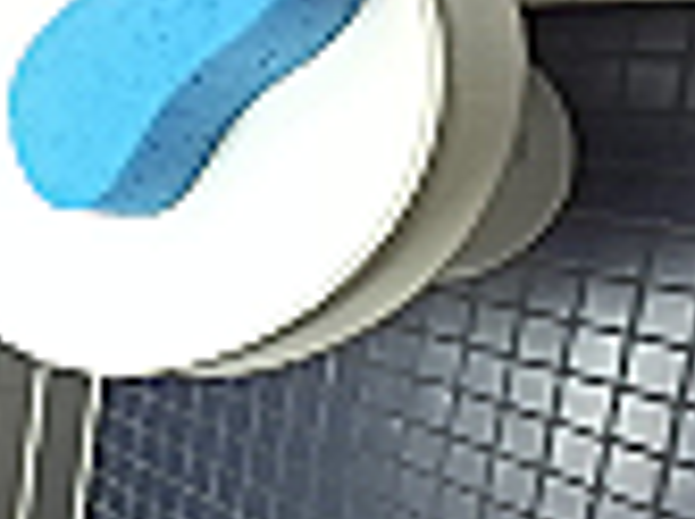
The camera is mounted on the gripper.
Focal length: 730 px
The dark tiled floor at [648, 313] and the blue sponge at [188, 29]: which of them is farther from the lens? the dark tiled floor
Give me the depth of the spot at pixel [464, 330]. 82.2 cm
Kindly provide the distance between the dark tiled floor at [648, 313] and the blue sponge at [188, 29]. 54.3 cm
Find the distance between the spot at pixel [447, 46] and the camera. 36.8 cm
Need depth of the spot at pixel [129, 330] from the camera. 45.0 cm
The spot at pixel [607, 121] and the spot at pixel [104, 54]: which one is nearer to the camera? the spot at pixel [104, 54]
distance from camera to the spot at pixel [523, 498]? 78.8 cm
